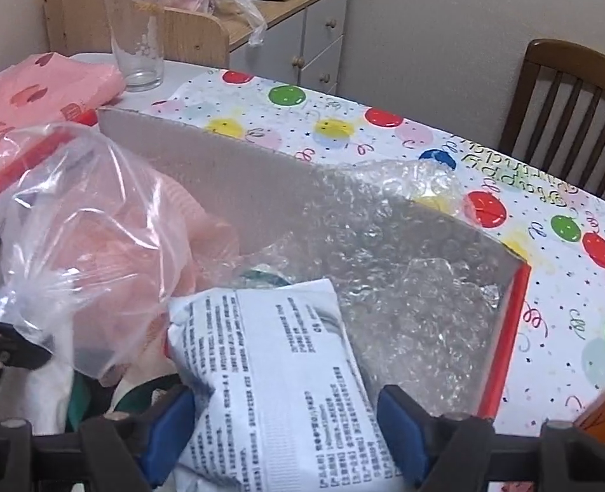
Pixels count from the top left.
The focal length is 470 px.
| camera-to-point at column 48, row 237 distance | 213 mm |
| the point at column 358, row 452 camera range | 112 mm |
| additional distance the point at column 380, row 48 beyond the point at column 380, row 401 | 973 mm |
